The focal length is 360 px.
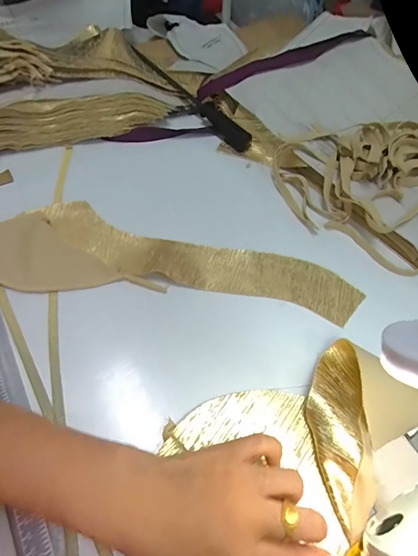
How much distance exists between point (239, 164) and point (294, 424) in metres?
0.326

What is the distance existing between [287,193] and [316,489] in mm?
317

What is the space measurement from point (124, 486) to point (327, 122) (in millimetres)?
482

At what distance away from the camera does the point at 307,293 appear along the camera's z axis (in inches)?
14.37

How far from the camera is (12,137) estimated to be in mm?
422

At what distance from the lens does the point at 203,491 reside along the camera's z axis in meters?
0.216

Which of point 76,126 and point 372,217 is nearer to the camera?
point 372,217

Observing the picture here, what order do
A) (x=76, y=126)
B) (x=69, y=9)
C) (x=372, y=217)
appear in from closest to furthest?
(x=372, y=217), (x=76, y=126), (x=69, y=9)

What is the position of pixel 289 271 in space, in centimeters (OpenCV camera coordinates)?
(8.4, -0.7, 37.5)

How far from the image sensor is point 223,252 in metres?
0.384

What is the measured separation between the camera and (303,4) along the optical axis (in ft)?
2.585

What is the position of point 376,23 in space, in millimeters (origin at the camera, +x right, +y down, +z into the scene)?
(297, -451, 631)

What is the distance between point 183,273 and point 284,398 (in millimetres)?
150

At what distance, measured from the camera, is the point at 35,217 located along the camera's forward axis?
0.381m

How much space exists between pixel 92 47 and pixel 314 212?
1.217ft

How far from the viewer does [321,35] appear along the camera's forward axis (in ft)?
1.663

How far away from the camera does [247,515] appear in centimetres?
21.0

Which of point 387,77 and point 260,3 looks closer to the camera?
point 387,77

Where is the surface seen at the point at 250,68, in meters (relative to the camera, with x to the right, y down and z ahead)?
(0.057, -0.287, 0.487)

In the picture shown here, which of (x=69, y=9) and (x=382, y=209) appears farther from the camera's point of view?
(x=69, y=9)

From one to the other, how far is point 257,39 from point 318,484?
73.4 cm

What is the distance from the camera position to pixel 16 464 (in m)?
0.216

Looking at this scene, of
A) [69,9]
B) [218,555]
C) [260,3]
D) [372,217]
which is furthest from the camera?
[260,3]
